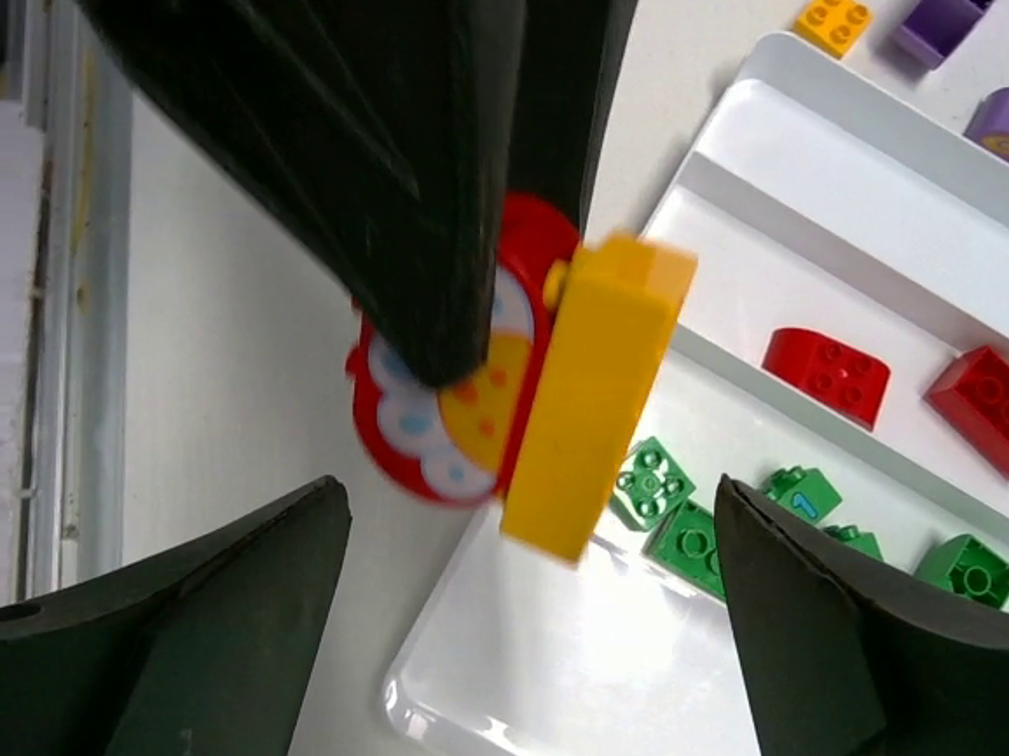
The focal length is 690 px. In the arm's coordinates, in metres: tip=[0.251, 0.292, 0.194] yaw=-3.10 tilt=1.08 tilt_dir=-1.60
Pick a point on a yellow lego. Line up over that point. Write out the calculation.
Yellow lego: pixel (622, 294)
Where the gripper would land: (530, 494)
Gap right in the image ≈ 0.012 m
Gap up in the image ≈ 0.034 m
Image right, in the arm's axes = (cos(yaw), sin(yaw)) = (cos(-3.10), sin(-3.10)) = (-0.999, -0.042)
Image up, in the arm's axes = (-sin(yaw), cos(yaw)) = (0.042, -0.999)
Move = gap right × image right + gap up × image up = 0.012 × (-0.999, -0.042) + 0.034 × (0.042, -0.999) = (-0.011, -0.034) m
Goal = tip + move = (0.251, 0.292) + (-0.011, -0.034) = (0.240, 0.258) m
Distance to move = √((-0.011)² + (-0.034)²) = 0.036 m
Lined up to begin with (within 0.02 m)? 0.036 ≥ 0.02, so no
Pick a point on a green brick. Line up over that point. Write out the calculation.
Green brick: pixel (796, 487)
Where the gripper would land: (530, 494)
Gap right in the image ≈ 0.132 m
Gap up in the image ≈ 0.015 m
Image right, in the arm's axes = (cos(yaw), sin(yaw)) = (cos(-3.10), sin(-3.10)) = (-0.999, -0.042)
Image up, in the arm's axes = (-sin(yaw), cos(yaw)) = (0.042, -0.999)
Move = gap right × image right + gap up × image up = 0.132 × (-0.999, -0.042) + 0.015 × (0.042, -0.999) = (-0.131, -0.021) m
Goal = tip + move = (0.251, 0.292) + (-0.131, -0.021) = (0.120, 0.271) m
Distance to move = √((-0.131)² + (-0.021)²) = 0.133 m
Lined up to begin with (within 0.02 m)? 0.133 ≥ 0.02, so no
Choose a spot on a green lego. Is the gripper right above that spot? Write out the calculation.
Green lego: pixel (964, 566)
Where the gripper would land: (530, 494)
Gap right in the image ≈ 0.222 m
Gap up in the image ≈ -0.020 m
Image right, in the arm's axes = (cos(yaw), sin(yaw)) = (cos(-3.10), sin(-3.10)) = (-0.999, -0.042)
Image up, in the arm's axes = (-sin(yaw), cos(yaw)) = (0.042, -0.999)
Move = gap right × image right + gap up × image up = 0.222 × (-0.999, -0.042) + (-0.020) × (0.042, -0.999) = (-0.223, 0.011) m
Goal = tip + move = (0.251, 0.292) + (-0.223, 0.011) = (0.028, 0.303) m
Distance to move = √((-0.223)² + 0.011²) = 0.223 m
Lined up (within 0.02 m)? 0.223 ≥ 0.02, so no
